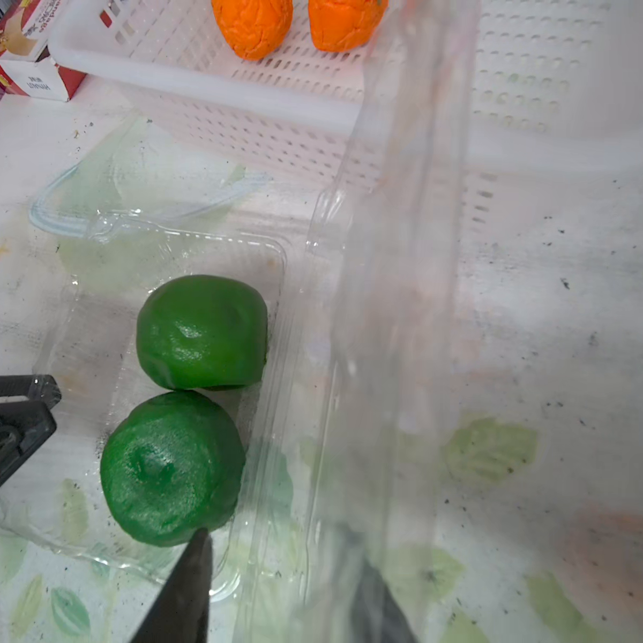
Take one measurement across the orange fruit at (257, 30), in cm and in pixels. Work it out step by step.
Real span: about 5.5 cm
Opposite edges: (220, 30), (288, 30)
Span in pixels = 288 - 220 = 68 px
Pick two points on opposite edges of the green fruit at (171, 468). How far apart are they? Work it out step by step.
Real span: about 7.5 cm
Opposite edges: (104, 491), (241, 445)
Span in pixels = sqrt((241 - 104)^2 + (491 - 445)^2) = 145 px
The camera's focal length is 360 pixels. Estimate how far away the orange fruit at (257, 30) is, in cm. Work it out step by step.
Depth = focal length * real span / span in pixels = 360 * 5.5 / 68 = 29.1 cm
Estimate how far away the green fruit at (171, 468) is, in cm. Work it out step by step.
Depth = focal length * real span / span in pixels = 360 * 7.5 / 145 = 18.6 cm
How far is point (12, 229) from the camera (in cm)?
36.7
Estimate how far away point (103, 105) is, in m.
0.386
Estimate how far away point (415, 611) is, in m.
0.171
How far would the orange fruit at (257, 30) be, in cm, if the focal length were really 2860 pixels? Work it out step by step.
Depth = focal length * real span / span in pixels = 2860 * 5.5 / 68 = 231.3 cm
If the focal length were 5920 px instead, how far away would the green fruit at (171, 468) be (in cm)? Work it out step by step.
Depth = focal length * real span / span in pixels = 5920 * 7.5 / 145 = 306.2 cm
